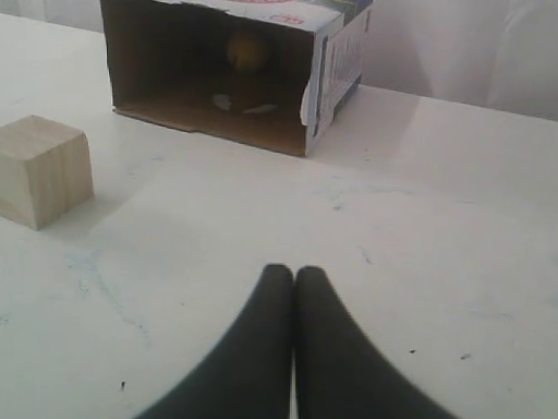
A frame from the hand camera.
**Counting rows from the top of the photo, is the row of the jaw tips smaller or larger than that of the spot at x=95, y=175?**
The row number is larger for the jaw tips.

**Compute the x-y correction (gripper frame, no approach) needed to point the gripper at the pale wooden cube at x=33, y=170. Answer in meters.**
It's 0.19 meters left and 0.08 meters down in the gripper's frame.

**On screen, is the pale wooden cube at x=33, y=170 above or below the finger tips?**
The pale wooden cube at x=33, y=170 appears above the finger tips in the picture.

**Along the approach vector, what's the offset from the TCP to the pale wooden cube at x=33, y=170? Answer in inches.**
11 inches from the fingertips.

